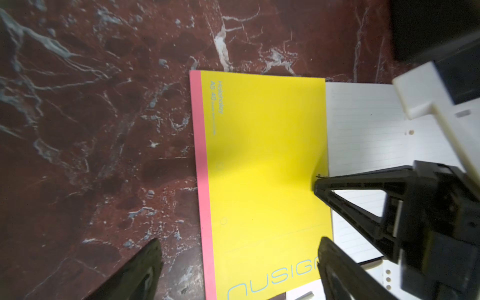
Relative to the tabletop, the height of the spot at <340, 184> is 2.4 cm.
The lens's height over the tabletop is 15.8 cm.
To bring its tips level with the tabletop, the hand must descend 6.7 cm.
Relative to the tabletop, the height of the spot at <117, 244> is 0.0 cm.
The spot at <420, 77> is 8.6 cm above the tabletop.
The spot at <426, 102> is 8.8 cm above the tabletop.
